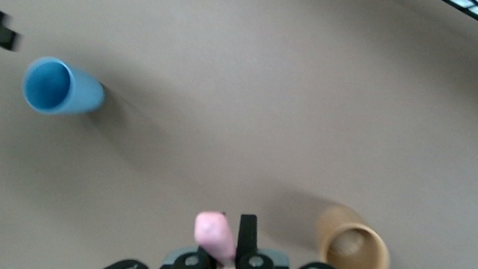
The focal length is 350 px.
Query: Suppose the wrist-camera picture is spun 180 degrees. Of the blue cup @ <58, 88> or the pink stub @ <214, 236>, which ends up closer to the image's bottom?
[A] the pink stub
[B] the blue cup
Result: [B]
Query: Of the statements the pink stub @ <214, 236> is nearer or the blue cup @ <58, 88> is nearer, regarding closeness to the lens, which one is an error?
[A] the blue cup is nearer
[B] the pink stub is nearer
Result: [A]
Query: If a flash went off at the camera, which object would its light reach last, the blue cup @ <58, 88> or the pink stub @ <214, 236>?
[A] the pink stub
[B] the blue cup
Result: [B]
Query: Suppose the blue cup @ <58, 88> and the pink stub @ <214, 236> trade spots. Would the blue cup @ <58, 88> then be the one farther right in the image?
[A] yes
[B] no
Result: [A]
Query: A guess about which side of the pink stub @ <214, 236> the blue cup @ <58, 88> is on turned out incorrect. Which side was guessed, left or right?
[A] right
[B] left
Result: [A]
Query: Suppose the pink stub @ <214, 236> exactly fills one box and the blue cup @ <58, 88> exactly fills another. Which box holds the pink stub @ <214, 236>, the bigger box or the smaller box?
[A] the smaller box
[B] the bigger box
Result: [A]
